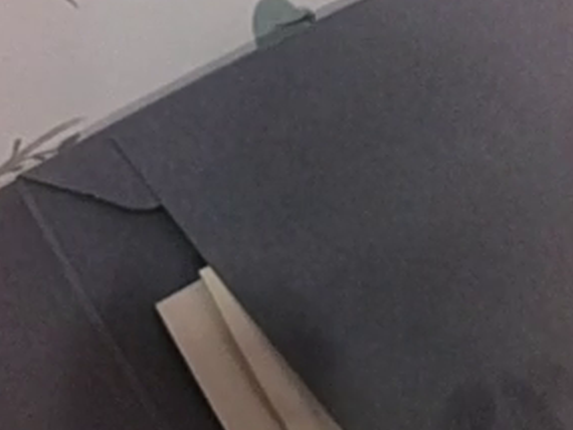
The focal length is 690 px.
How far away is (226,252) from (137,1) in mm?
44

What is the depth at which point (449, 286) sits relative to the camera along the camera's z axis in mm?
110

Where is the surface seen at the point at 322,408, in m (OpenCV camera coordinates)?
(0.005, 0.030, 0.102)

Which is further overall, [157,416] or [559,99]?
[559,99]

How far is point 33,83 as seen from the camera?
0.102 meters

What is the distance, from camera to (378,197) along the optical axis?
0.359 ft

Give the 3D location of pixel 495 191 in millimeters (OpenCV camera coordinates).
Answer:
(36, -4, 114)

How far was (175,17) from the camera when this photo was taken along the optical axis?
0.357 feet

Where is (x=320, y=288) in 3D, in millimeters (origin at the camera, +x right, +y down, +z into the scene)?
(5, 11, 105)

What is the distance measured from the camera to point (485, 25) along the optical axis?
12.0cm

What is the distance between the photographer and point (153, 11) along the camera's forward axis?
0.355 feet

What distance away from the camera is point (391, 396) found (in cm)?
10.5

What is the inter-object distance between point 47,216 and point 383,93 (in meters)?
0.058

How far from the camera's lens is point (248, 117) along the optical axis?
10.7 cm

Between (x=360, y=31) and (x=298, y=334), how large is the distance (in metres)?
0.052

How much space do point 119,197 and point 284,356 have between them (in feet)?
0.112

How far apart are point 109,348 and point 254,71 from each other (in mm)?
49

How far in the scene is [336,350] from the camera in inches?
4.09

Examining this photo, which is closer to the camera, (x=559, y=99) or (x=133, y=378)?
(x=133, y=378)

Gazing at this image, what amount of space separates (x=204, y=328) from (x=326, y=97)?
0.042m
